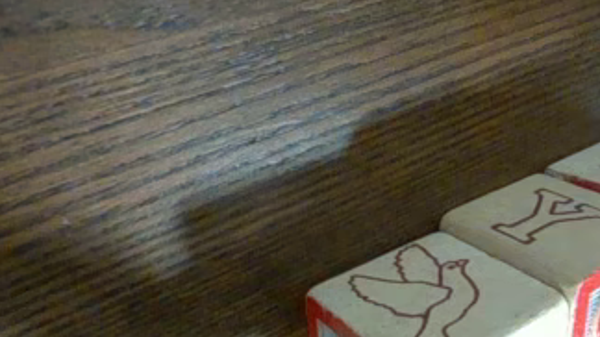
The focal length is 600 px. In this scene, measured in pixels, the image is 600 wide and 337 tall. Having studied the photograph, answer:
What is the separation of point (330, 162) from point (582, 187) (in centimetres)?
5.5

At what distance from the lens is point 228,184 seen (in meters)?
0.088

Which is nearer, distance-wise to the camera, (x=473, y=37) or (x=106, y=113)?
(x=106, y=113)

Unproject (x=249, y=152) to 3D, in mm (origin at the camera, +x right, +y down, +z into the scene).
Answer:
(-7, -2, 88)

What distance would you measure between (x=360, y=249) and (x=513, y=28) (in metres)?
0.049

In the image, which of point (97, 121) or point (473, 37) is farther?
point (473, 37)

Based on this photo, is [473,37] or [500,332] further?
[473,37]

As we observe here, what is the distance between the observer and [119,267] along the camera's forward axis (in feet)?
0.270

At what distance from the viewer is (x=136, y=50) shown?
0.250 ft

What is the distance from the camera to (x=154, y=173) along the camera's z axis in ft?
0.267

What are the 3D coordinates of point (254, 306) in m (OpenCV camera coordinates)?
(-0.007, 0.022, 0.096)

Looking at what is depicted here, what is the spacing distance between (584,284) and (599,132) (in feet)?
0.183

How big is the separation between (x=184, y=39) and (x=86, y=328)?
0.134 feet

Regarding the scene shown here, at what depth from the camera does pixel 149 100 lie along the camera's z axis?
78mm

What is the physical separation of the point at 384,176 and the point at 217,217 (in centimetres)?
3.1

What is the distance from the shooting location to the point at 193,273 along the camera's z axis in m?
0.088

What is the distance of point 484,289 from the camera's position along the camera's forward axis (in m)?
0.092

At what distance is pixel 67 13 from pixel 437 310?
64mm

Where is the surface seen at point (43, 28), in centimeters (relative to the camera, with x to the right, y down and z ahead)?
(-2.9, -1.6, 7.0)

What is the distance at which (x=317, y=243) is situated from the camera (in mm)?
99

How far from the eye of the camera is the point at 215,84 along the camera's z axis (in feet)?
0.270
